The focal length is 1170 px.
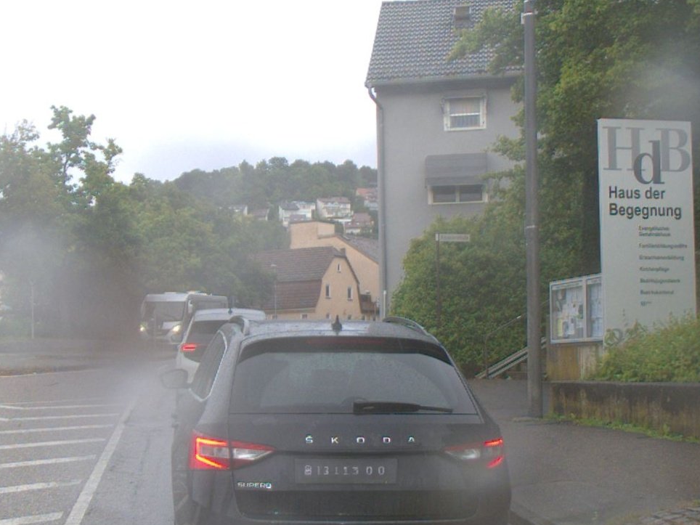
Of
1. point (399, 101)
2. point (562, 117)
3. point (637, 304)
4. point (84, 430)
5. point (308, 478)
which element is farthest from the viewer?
point (399, 101)

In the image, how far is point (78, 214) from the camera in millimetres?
54493

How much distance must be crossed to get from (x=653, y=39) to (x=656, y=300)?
4979 mm

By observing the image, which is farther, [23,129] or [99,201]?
[99,201]

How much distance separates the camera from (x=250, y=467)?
5233mm

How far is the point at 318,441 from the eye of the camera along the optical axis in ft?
16.9

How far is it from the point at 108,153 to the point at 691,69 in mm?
40910

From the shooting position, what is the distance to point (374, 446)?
17.2ft

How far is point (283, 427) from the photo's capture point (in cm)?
526

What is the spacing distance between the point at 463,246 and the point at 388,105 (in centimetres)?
877

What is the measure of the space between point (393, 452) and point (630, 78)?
1279 centimetres

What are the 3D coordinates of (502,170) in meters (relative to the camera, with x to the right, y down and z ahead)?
(4.25, -2.47, 33.54)

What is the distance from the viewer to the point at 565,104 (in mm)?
18040

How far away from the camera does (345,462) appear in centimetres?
518

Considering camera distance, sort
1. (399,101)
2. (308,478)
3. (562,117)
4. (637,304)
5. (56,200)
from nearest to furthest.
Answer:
1. (308,478)
2. (637,304)
3. (562,117)
4. (399,101)
5. (56,200)

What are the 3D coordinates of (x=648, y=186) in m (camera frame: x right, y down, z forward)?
(3.94, -0.95, 15.93)

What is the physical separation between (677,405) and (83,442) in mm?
6756

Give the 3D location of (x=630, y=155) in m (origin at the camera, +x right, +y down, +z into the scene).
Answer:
(3.71, -1.34, 15.94)

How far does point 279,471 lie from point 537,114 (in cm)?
1503

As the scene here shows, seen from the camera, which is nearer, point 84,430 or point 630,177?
point 84,430

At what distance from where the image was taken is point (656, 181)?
16.0 m

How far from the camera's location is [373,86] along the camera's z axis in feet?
110

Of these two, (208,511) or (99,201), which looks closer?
(208,511)
